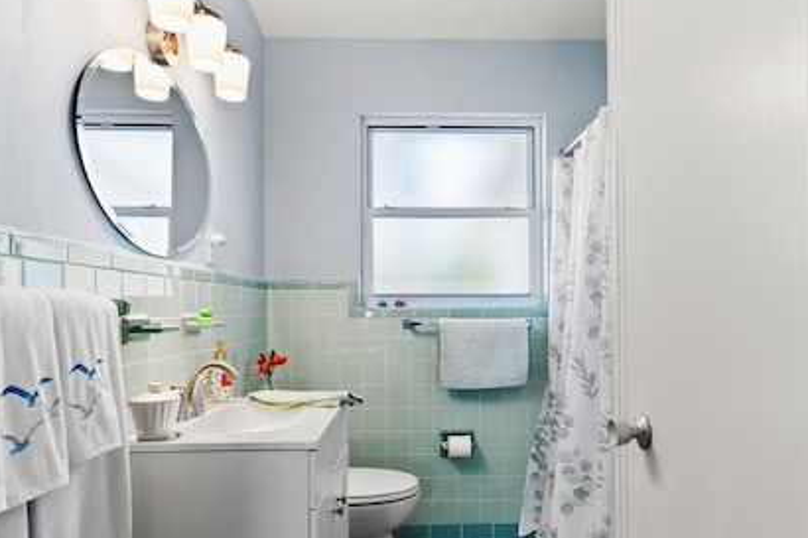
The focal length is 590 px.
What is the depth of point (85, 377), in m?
0.944
